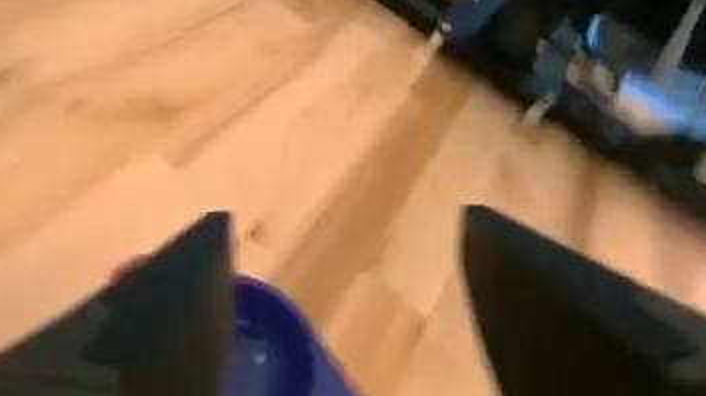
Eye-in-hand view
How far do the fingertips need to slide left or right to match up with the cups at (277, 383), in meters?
Left by 0.013 meters.
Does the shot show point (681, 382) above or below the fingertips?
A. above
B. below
B
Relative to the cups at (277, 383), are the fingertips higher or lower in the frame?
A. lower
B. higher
B
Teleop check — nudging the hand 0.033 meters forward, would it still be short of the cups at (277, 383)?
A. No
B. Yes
B
